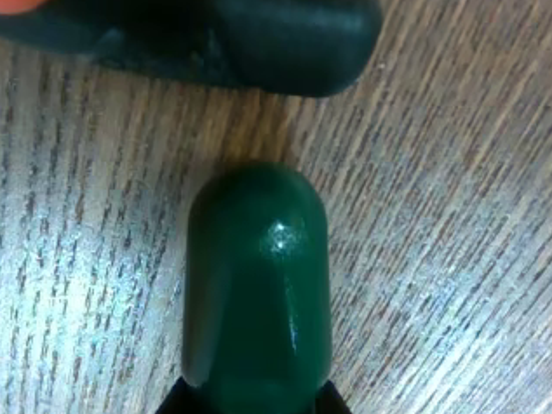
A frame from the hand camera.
Prompt: How much is the distance from the surface at (284, 310) to the surface at (406, 37)? Tell me briefly.
Response: The distance is about 3.5 centimetres.

Prompt: How much is the distance from the surface at (222, 343) to the surface at (371, 256)? Tell me briefly.
Response: The distance is about 2.8 centimetres.

Prompt: How much is the distance from the surface at (533, 157) to the surface at (439, 166)? Tell me briefly.
Response: The distance is about 1.2 centimetres.

Prompt: Quick one: depth of the surface at (457, 136)? Tell me briefly.
Response: 7.4 centimetres, roughly.

Prompt: How far is the surface at (406, 37) from me, looking through this camera? Tell me briefly.
Response: 6.7 centimetres.

